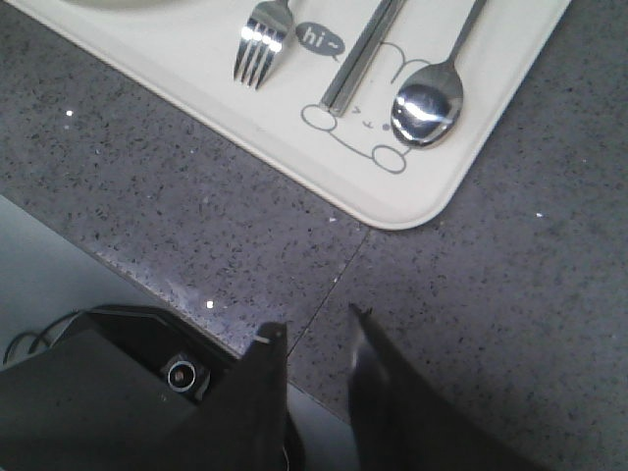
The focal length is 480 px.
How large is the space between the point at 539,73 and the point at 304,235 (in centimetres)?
17.0

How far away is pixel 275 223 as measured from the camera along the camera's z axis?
0.865 feet

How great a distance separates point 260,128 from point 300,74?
0.042 metres

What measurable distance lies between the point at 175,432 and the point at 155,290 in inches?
7.66

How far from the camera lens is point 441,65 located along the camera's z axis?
0.272 meters

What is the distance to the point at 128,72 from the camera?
282 millimetres

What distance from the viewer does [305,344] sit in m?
0.247

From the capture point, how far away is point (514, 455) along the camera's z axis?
2.51 inches

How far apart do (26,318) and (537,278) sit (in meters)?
1.052

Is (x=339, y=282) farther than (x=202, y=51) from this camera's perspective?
No

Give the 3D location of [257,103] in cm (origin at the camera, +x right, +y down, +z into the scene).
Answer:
(-3.1, -7.0, 28.1)

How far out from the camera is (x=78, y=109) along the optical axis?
0.281 meters

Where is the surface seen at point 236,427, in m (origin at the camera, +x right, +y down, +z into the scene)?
(-0.011, 0.030, 0.071)

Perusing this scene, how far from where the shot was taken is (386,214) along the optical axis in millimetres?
262

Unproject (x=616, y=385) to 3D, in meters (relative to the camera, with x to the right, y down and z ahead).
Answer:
(0.152, 0.080, 0.243)

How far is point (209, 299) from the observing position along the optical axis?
0.830 ft

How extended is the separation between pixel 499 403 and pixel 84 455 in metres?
0.601

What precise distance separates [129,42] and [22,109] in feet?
0.237

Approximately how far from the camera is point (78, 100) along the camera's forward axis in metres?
0.282

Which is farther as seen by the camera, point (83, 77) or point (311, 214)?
point (83, 77)
